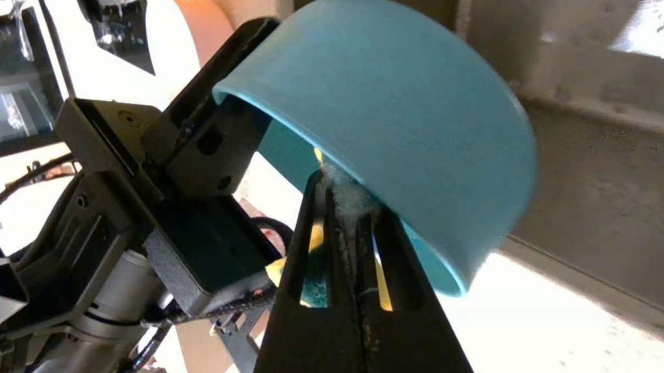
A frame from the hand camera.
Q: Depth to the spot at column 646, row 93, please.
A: 343 millimetres
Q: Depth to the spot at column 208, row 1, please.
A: 367 millimetres
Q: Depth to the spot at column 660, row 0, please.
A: 326 millimetres
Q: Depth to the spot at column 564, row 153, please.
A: 355 millimetres
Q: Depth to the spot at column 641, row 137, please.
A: 340 millimetres
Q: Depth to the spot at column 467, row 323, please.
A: 278 millimetres
